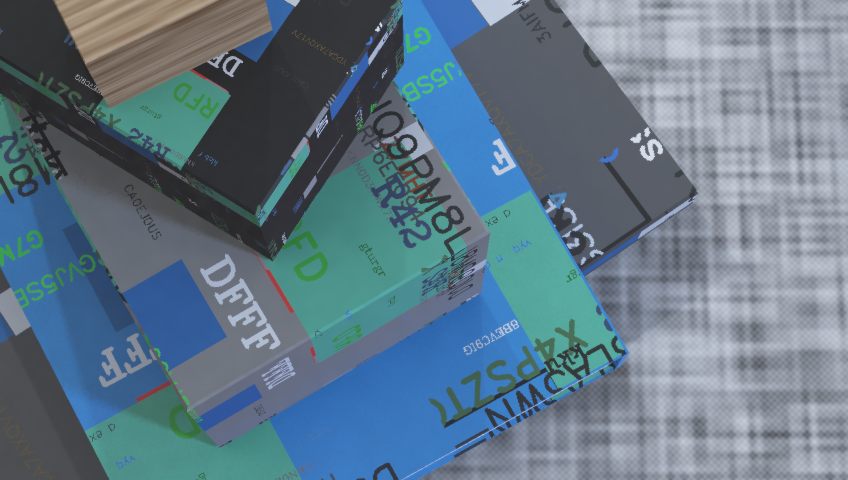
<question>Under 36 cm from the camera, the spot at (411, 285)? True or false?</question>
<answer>false</answer>
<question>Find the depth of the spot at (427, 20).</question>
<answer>approximately 57.1 cm</answer>
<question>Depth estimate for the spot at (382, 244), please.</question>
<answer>approximately 47.2 cm</answer>
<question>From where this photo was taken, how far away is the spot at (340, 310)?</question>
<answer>approximately 46.8 cm</answer>
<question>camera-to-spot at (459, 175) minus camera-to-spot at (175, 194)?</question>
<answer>approximately 9.5 cm</answer>
